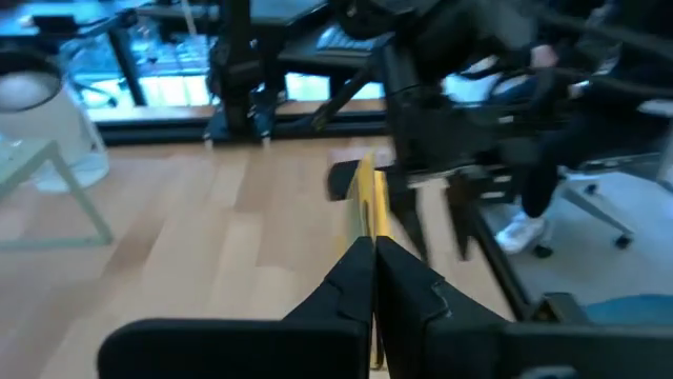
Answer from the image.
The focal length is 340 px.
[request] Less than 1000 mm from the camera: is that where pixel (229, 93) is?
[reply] yes
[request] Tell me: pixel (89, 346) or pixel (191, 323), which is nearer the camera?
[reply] pixel (191, 323)
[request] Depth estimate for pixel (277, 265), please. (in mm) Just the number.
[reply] 418
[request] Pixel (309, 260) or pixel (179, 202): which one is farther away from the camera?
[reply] pixel (179, 202)
